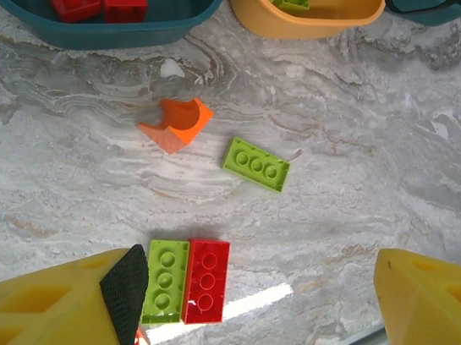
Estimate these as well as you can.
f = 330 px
If the photo is revealed on screen with a downward wipe, which of the green brick @ (256, 164) or the red brick @ (205, 280) shows up first? Format: JSON
Answer:
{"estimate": "the green brick"}
In a y-up frame laid over the photo, is the y component of the offset vector from the red brick @ (205, 280) toward the green brick @ (256, 164) negative or positive? Format: JSON
Answer:
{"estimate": "positive"}
